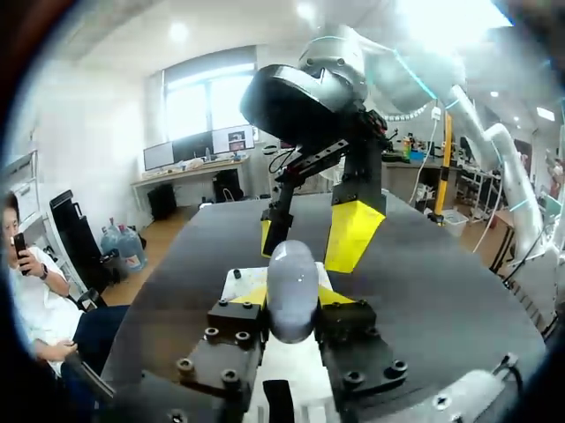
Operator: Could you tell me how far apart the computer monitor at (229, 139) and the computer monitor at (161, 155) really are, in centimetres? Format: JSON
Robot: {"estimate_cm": 107.8}
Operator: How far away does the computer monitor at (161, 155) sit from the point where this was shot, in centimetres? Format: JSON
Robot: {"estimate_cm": 208.2}
